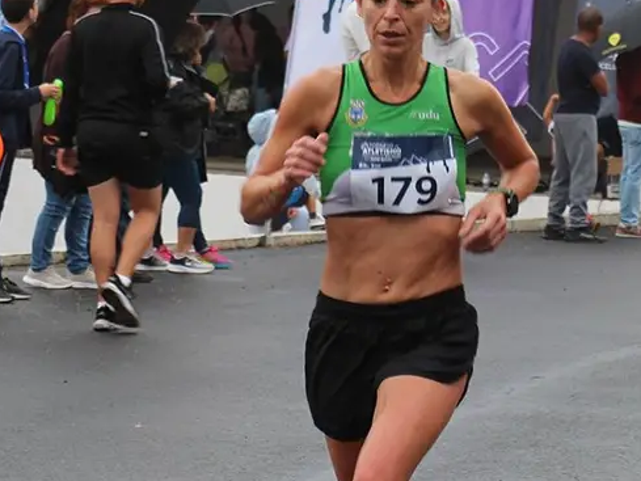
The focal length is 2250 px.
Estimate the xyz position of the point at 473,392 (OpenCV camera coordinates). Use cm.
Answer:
(68, 67, 993)

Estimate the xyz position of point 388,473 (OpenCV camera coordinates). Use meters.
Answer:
(0.15, 0.51, 4.94)

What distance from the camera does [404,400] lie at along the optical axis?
5088 millimetres

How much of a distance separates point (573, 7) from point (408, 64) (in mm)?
25307

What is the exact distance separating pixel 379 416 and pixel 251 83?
23582mm

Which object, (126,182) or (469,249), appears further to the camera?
(126,182)

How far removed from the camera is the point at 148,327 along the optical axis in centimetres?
1194

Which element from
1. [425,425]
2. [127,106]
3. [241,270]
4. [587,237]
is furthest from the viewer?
[587,237]

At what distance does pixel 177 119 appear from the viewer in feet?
39.5

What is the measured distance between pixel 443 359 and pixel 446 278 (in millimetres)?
221

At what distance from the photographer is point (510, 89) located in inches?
800

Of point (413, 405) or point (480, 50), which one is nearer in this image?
point (413, 405)

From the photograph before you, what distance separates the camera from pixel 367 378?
17.3 ft

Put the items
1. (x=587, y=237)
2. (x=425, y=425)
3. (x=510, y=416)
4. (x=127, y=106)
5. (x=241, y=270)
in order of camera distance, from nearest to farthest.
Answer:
(x=425, y=425), (x=510, y=416), (x=127, y=106), (x=241, y=270), (x=587, y=237)

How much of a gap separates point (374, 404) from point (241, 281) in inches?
364

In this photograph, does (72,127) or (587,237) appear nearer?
(72,127)

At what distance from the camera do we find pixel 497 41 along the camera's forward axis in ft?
66.2

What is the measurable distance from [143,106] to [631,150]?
8.01 meters

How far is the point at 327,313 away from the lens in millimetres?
5336

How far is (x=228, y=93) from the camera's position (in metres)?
28.2

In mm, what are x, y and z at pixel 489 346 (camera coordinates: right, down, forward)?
(864, 544, 11536)

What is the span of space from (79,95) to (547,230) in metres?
7.48

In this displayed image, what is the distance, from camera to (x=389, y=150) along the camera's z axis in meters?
5.30
